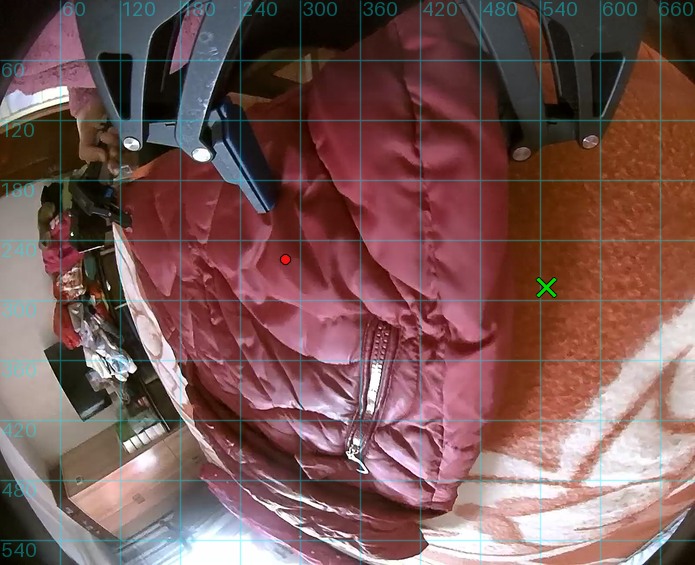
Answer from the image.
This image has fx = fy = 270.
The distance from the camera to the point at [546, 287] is 100mm.
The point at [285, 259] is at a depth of 115mm.
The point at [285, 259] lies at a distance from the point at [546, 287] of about 118mm.
